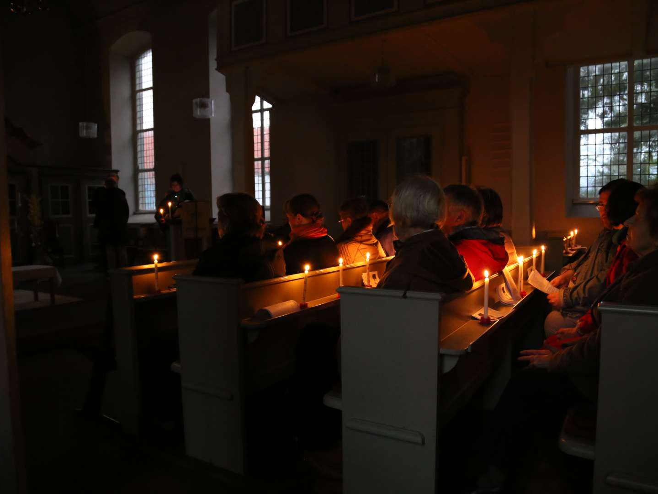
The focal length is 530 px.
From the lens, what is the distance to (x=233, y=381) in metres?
2.82

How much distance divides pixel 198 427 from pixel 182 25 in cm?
1150

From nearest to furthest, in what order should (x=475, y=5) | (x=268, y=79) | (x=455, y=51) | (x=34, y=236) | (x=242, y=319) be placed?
(x=242, y=319)
(x=475, y=5)
(x=455, y=51)
(x=268, y=79)
(x=34, y=236)

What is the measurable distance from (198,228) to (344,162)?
4179 millimetres

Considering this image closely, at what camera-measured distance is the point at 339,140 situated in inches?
398

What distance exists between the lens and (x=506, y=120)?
28.8 feet

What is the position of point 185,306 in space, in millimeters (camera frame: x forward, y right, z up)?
(2979, -808, -336)

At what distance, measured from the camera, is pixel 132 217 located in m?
15.0

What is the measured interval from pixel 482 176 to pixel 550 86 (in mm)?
1755

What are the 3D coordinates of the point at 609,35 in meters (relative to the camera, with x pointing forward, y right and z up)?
(7.22, 3.80, 2.86)

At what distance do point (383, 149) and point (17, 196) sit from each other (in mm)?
8468

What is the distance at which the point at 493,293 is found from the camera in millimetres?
3328

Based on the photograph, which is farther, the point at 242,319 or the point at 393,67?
the point at 393,67

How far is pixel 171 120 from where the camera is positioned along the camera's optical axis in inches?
505

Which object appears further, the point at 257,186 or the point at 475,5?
the point at 257,186

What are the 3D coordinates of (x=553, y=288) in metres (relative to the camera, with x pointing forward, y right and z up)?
(3.44, 1.45, -0.27)

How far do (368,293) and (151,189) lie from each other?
45.3ft

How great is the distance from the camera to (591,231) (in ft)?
28.2

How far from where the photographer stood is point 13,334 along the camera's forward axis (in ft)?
3.12

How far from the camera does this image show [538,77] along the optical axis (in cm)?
865

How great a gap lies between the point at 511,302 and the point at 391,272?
1201 millimetres

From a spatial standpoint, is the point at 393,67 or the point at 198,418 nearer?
the point at 198,418

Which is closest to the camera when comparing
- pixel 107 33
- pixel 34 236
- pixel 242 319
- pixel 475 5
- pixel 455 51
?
pixel 242 319
